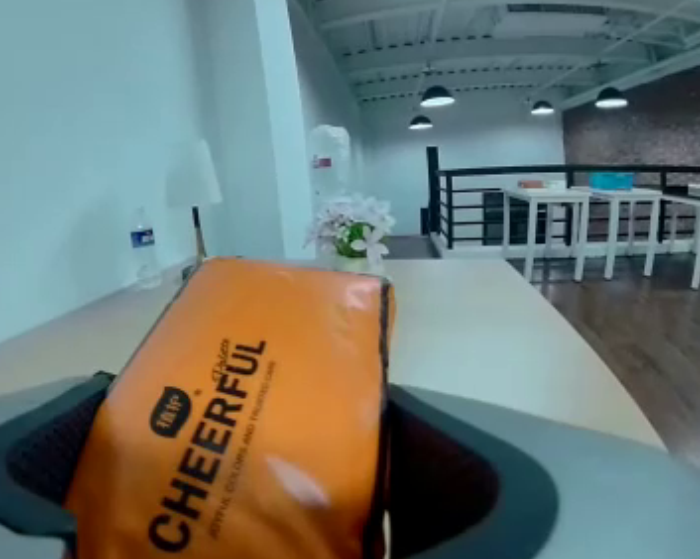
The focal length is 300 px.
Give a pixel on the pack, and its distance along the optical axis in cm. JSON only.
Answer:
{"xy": [233, 506], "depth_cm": 7.0}

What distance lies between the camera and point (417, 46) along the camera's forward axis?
360.4cm

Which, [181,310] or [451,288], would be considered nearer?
[181,310]

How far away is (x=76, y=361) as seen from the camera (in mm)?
353

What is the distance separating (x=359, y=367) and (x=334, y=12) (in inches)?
142.42

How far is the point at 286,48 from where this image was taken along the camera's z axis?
125.4cm

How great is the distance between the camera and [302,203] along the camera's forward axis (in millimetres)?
1488

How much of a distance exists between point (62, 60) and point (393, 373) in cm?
96.6

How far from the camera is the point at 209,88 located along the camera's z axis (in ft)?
3.29

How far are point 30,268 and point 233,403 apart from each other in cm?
70.8

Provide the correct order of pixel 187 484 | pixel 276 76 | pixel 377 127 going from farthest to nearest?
pixel 377 127 > pixel 276 76 > pixel 187 484

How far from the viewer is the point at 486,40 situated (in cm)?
349.1

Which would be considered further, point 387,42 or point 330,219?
point 387,42

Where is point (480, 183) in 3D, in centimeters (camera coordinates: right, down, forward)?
(212.9, -144.3, 472.6)

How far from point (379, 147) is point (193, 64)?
4.21 m

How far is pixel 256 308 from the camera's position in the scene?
0.343 ft

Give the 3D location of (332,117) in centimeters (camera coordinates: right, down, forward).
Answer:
(-12.9, -192.5, 333.4)

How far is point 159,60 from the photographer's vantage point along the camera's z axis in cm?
70.4
